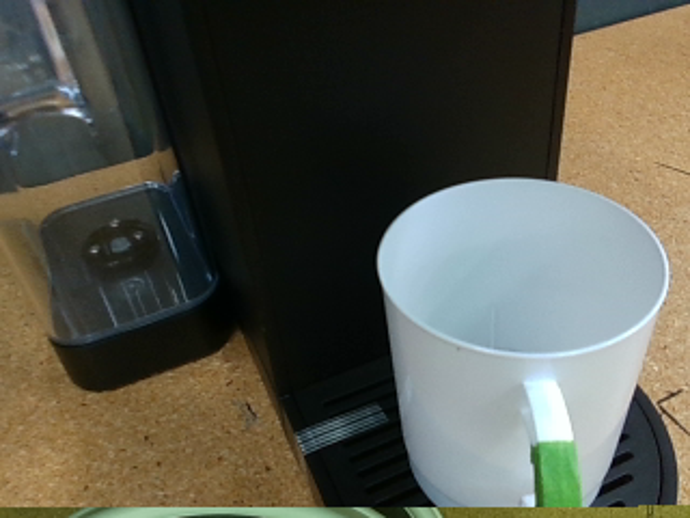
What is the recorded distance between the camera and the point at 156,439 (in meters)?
0.275

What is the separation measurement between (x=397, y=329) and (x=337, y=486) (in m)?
0.077

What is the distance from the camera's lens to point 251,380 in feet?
0.966

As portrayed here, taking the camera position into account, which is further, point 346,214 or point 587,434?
point 346,214

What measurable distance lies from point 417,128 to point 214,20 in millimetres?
70

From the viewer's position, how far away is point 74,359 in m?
0.284

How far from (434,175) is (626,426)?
0.349 feet

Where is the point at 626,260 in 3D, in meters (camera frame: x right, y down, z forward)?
(0.075, 0.000, 0.183)

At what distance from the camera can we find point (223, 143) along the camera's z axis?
0.181 m

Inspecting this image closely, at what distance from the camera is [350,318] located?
0.237 m

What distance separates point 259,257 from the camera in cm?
20.7

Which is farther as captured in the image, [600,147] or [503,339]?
[600,147]

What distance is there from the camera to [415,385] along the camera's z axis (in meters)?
0.174

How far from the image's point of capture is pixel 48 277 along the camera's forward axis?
0.262 meters

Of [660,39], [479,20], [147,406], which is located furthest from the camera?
[660,39]

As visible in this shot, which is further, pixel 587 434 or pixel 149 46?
pixel 149 46

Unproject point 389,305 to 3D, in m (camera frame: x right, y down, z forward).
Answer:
(0.008, 0.012, 0.167)

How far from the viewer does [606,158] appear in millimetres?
414

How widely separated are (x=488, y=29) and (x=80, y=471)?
0.224 m

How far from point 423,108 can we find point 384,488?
121 millimetres

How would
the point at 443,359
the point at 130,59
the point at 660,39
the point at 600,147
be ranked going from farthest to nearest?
the point at 660,39 → the point at 600,147 → the point at 130,59 → the point at 443,359

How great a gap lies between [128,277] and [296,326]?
0.289 ft

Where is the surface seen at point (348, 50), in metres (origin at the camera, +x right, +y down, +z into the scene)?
(-0.002, -0.057, 0.181)
